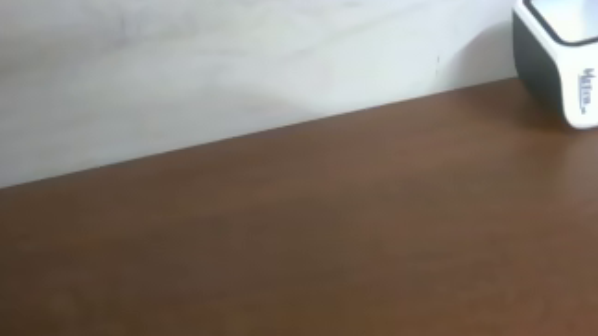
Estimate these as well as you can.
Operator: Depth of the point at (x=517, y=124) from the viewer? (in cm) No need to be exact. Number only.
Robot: 53
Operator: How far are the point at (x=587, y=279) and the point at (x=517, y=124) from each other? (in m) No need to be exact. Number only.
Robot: 0.21
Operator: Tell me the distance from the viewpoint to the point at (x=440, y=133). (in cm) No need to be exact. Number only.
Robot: 54
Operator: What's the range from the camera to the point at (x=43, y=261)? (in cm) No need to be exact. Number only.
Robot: 48
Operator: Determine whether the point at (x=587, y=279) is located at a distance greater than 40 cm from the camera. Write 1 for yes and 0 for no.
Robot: 0
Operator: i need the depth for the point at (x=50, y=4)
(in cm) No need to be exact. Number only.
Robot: 57
